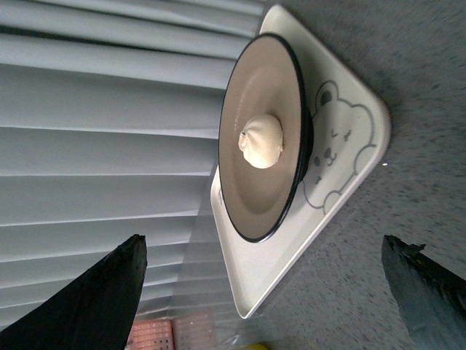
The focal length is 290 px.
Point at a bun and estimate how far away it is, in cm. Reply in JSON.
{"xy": [262, 141], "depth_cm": 30.4}
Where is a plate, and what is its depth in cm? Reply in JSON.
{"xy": [247, 196], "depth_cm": 37.3}
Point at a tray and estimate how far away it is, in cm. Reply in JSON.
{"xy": [244, 284], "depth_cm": 45.3}
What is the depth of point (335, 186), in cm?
25.4
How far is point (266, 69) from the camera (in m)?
0.323
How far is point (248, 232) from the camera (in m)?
0.337
